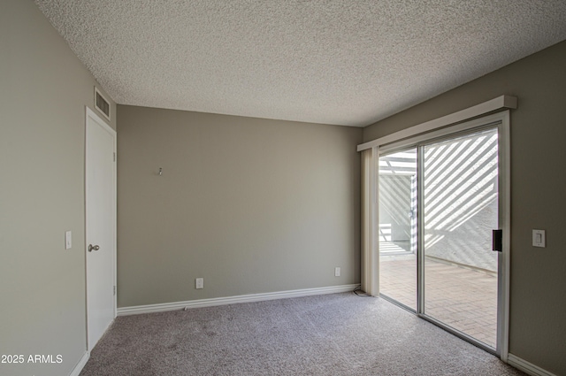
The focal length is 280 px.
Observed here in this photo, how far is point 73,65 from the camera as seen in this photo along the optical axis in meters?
2.14

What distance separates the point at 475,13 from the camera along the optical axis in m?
1.69

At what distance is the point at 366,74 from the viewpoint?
254 cm

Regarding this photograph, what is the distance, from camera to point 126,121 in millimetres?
3357

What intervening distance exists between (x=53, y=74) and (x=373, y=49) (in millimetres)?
2244

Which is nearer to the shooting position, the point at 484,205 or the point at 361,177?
the point at 484,205

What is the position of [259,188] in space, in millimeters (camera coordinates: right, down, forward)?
(-327, 12, 3857)

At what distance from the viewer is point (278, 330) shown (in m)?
2.93

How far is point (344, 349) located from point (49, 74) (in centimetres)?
312

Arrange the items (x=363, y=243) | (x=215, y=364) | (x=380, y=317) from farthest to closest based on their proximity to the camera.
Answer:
(x=363, y=243), (x=380, y=317), (x=215, y=364)

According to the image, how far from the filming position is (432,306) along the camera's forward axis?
3.21 metres

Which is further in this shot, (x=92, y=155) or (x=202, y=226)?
(x=202, y=226)

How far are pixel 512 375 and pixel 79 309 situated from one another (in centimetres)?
345

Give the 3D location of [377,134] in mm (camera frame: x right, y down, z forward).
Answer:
(1376, -788, 4035)

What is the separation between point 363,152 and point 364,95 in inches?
51.6

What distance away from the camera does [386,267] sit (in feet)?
13.5

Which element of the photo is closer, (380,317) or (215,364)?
(215,364)

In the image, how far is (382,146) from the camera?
3934mm

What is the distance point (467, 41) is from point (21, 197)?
9.74 feet

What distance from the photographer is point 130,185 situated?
337cm

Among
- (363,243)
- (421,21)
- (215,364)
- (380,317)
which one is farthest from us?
(363,243)

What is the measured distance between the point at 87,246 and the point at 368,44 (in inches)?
111

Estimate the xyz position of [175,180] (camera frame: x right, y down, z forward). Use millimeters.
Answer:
(-1371, -90, 3523)
